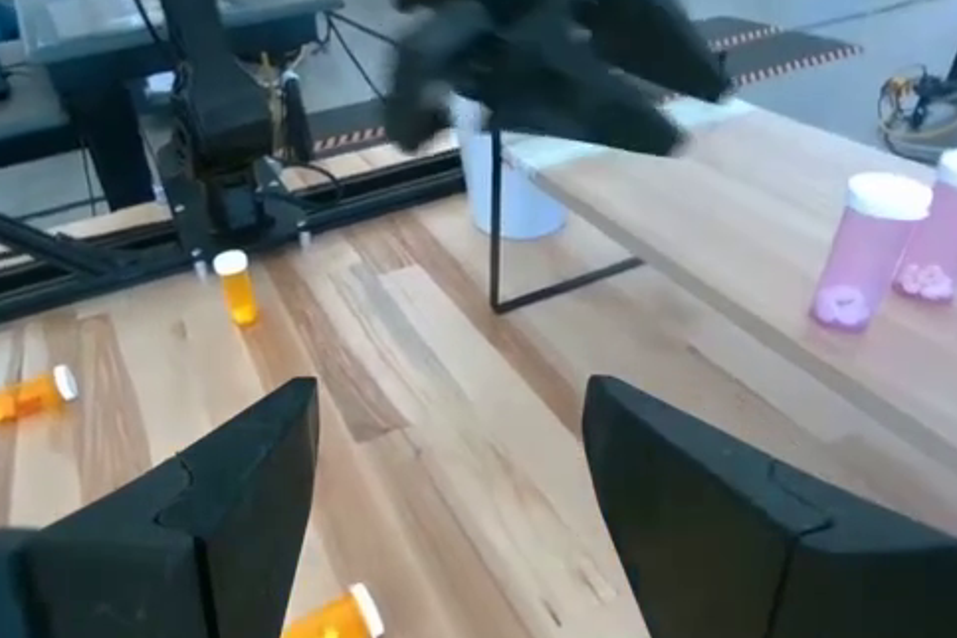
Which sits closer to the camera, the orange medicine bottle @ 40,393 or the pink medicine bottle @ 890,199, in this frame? Between the orange medicine bottle @ 40,393 and the pink medicine bottle @ 890,199, the lens is nearest to the pink medicine bottle.
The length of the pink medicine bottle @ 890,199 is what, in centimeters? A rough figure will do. Tip to tip, the pink medicine bottle @ 890,199 measures about 7 cm.
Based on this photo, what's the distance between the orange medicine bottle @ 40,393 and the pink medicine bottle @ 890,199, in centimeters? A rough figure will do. The actual distance between the orange medicine bottle @ 40,393 and the pink medicine bottle @ 890,199 is close to 53 cm.
